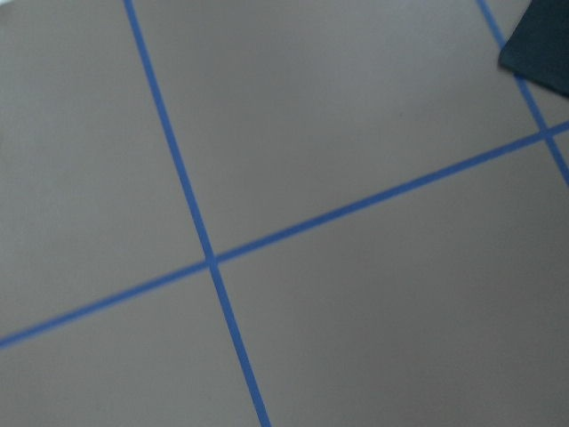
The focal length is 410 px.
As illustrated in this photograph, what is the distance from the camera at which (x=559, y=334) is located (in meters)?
0.43

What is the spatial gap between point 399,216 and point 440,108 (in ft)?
0.45

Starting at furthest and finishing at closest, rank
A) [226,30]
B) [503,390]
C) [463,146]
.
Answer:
[226,30]
[463,146]
[503,390]

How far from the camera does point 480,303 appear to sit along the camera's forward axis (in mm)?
442

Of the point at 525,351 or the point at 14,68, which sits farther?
the point at 14,68

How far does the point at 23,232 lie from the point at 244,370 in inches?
11.75

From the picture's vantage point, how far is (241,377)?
0.44m

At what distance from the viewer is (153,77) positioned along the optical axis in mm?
499

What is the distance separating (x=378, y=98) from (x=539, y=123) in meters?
0.18

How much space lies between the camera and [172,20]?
51.0cm

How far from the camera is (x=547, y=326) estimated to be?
0.43m

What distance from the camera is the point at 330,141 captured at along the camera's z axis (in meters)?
0.48

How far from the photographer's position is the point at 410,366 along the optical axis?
43.5 centimetres

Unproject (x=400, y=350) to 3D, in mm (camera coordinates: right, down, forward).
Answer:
(122, 142, 438)

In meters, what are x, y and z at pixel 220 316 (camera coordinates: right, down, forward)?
(-0.070, 0.109, 0.451)

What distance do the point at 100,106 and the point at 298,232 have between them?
0.923ft

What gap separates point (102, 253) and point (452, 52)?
18.43 inches

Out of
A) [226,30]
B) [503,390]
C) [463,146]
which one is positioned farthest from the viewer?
[226,30]

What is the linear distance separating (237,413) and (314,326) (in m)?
0.12

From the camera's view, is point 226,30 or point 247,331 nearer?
point 247,331

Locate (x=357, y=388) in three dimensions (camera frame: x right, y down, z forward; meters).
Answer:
(0.076, 0.181, 0.433)

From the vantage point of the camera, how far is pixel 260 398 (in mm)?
436
